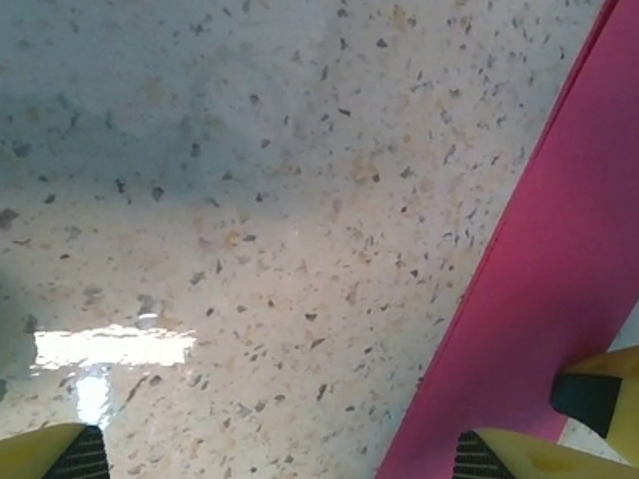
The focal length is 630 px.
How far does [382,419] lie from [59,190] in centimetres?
10.7

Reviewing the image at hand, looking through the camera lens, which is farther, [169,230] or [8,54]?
[169,230]

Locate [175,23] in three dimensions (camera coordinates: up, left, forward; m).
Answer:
(0.034, 0.022, 0.096)

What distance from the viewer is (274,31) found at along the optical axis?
0.107 m

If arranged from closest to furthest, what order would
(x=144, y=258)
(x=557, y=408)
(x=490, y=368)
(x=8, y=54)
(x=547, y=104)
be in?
1. (x=8, y=54)
2. (x=144, y=258)
3. (x=547, y=104)
4. (x=490, y=368)
5. (x=557, y=408)

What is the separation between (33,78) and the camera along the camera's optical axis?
85 millimetres

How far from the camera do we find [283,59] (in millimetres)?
110

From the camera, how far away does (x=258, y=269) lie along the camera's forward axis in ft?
0.404

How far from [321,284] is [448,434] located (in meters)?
0.083

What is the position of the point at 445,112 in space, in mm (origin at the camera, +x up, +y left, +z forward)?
(28, -28, 141)

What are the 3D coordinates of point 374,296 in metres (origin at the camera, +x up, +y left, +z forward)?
(-0.013, -0.012, 0.147)

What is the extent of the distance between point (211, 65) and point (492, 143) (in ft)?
0.263

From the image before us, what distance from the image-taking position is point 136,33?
0.092 m

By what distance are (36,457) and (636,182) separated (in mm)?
195

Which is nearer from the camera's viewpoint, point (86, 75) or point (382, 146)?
point (86, 75)

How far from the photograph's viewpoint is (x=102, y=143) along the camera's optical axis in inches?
3.74

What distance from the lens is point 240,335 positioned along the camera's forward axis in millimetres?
126

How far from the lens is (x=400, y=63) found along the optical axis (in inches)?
5.03

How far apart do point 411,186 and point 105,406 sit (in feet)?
0.258

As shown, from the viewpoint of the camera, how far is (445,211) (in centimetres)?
15.3

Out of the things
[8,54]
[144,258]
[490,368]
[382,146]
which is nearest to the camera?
[8,54]

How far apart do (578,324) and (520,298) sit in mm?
43

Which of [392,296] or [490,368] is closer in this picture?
[392,296]
